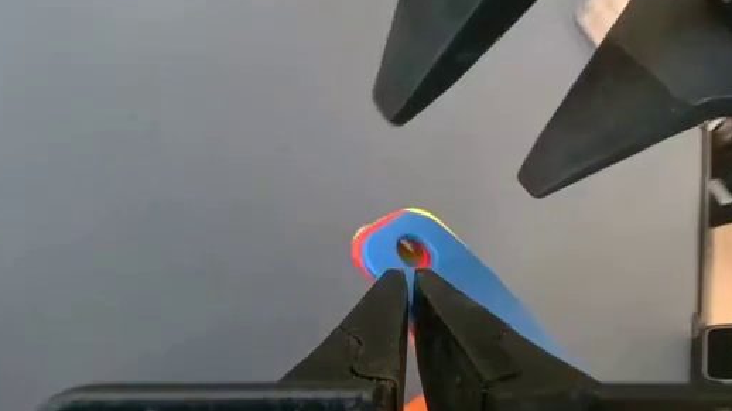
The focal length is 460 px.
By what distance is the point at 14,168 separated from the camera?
0.425 ft

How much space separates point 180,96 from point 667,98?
15.4cm

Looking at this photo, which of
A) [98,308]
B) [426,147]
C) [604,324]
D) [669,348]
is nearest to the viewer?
[98,308]

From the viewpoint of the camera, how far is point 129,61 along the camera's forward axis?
0.158 meters

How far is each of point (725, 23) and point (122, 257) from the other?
0.598 ft

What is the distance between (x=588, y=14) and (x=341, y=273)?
34.4 centimetres

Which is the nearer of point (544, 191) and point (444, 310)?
point (444, 310)

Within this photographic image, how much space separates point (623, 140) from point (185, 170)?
137 millimetres

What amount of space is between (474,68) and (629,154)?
0.166 metres

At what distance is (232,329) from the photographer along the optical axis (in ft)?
0.485

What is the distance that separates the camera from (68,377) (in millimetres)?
120

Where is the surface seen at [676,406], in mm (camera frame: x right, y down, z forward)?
(24, 15, 35)

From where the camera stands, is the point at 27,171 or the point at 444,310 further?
the point at 27,171

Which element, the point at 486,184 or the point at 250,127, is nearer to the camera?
the point at 250,127

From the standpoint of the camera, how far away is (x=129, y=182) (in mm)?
145

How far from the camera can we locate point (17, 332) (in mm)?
118

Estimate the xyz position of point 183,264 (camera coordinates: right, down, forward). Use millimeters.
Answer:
(-58, 19, 146)

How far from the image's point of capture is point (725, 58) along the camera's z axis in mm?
118

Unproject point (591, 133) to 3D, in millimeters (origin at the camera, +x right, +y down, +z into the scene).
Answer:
(66, -21, 133)

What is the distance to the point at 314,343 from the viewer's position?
0.162 metres

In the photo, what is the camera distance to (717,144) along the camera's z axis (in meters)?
0.629

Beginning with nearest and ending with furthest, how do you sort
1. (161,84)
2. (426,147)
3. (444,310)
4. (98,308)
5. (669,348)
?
(444,310), (98,308), (161,84), (426,147), (669,348)

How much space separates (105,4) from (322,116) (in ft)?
0.290
